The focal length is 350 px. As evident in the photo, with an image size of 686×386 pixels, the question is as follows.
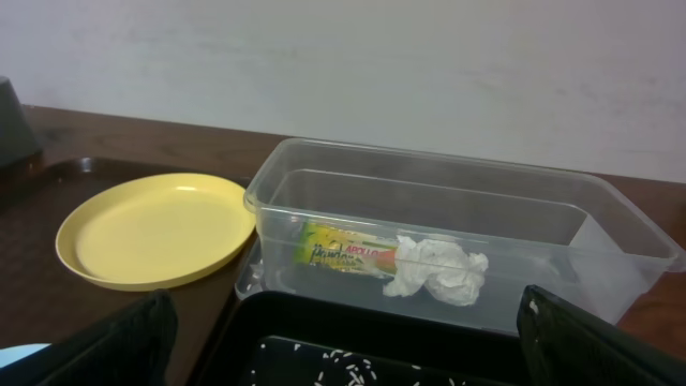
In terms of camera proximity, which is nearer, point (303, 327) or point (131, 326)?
point (131, 326)

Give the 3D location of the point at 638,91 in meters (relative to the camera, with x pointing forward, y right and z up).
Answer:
(0.528, 0.457, 0.153)

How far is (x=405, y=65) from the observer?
54.8cm

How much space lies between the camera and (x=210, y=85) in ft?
1.962

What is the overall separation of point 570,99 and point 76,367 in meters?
0.658

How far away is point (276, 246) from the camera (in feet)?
0.892

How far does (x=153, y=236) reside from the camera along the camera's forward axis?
356mm

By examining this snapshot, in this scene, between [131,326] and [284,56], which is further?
[284,56]

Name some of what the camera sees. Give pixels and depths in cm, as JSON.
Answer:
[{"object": "green-and-orange snack wrapper", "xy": [345, 255], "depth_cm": 26.8}, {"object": "crumpled white tissue", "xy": [440, 271], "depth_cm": 26.3}]

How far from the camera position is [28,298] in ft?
0.923

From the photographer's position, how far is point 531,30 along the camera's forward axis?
50.5cm

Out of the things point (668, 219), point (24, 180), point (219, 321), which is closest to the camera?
point (219, 321)

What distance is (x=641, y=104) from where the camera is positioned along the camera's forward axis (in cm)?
53.6

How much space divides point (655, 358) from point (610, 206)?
1.010 feet

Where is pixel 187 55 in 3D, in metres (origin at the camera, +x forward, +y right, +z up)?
(0.577, -0.255, 0.228)

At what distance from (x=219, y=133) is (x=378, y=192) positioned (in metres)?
0.365

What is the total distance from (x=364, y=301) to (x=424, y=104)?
38.7 centimetres

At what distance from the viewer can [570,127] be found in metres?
0.564
